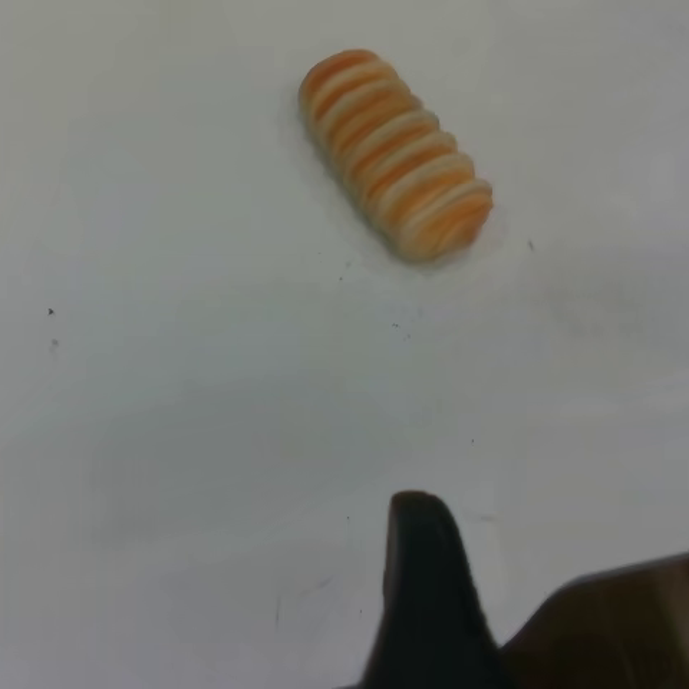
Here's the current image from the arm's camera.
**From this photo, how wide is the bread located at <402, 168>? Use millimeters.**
62 millimeters

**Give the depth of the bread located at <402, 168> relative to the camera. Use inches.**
18.9 inches

